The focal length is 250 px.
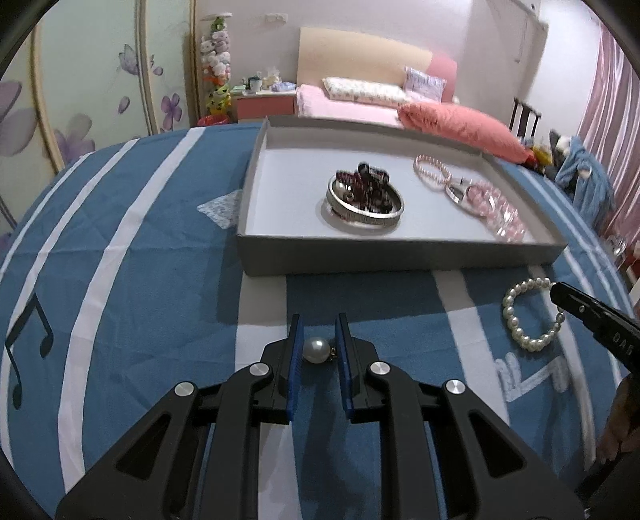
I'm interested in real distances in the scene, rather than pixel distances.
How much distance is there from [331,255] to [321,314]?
3.4 cm

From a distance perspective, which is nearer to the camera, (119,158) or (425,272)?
(425,272)

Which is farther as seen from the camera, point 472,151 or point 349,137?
point 472,151

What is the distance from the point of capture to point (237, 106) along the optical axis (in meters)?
1.51

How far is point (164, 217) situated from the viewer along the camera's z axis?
0.17 m

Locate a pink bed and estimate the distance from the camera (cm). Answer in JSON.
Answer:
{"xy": [460, 120], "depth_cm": 93.5}

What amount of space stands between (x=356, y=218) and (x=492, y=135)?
1306 mm

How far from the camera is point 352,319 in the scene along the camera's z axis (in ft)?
0.44

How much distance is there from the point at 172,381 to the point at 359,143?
0.30m

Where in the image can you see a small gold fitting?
(333,352)

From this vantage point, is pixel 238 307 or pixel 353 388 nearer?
pixel 353 388

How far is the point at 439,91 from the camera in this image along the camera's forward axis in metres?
1.63

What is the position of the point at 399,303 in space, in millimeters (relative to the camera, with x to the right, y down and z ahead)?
(49, 27, 145)

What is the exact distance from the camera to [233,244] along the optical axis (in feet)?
0.54

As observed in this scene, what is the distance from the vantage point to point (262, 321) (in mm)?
129

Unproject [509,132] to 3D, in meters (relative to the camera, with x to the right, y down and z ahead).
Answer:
(1.099, -0.735, 0.957)

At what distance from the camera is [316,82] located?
164.0 centimetres

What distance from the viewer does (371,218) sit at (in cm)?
17.8

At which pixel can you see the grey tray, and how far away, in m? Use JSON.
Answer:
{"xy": [400, 256], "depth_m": 0.142}

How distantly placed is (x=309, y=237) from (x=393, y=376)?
7.8 cm
